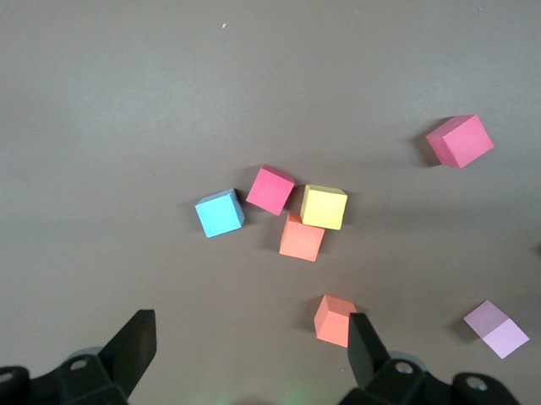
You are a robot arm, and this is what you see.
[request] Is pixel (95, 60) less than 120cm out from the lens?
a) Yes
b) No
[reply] a
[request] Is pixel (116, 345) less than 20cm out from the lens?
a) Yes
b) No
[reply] a
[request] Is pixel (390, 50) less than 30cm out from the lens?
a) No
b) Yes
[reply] a
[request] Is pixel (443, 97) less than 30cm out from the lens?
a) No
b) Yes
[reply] a
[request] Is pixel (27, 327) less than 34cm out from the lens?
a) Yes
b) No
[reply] b
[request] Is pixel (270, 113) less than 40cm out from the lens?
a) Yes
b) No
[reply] b
